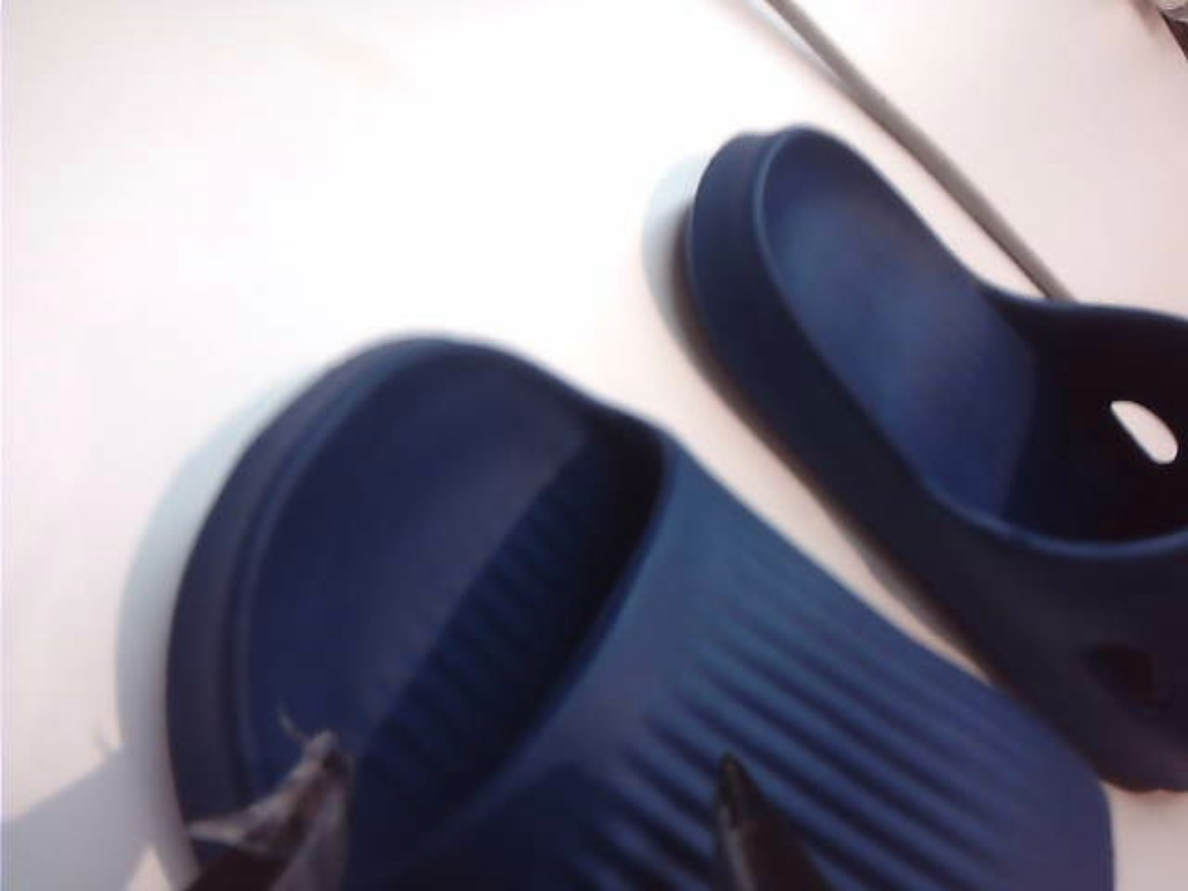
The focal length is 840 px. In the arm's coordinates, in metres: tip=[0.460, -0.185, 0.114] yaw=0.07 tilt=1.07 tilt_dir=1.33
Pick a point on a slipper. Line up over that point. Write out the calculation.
Slipper: at (942, 400)
Where the gripper would land: (390, 811)
Gap right in the picture ≈ 0.151 m
Gap up in the picture ≈ 0.124 m
Picture right, in the arm's axes = (cos(yaw), sin(yaw)) = (cos(0.07), sin(0.07)) = (0.998, 0.070)
Picture up, in the arm's axes = (-sin(yaw), cos(yaw)) = (-0.070, 0.998)
Move = gap right * picture right + gap up * picture up = 0.151 * (0.998, 0.070) + 0.124 * (-0.070, 0.998) = (0.142, 0.134) m
Goal = tip + move = (0.460, -0.185) + (0.142, 0.134) = (0.602, -0.051) m
Distance to move = sqrt(0.142^2 + 0.134^2) = 0.195 m
Lined up before the move (within 0.02 m)? 0.195 >= 0.02, so no
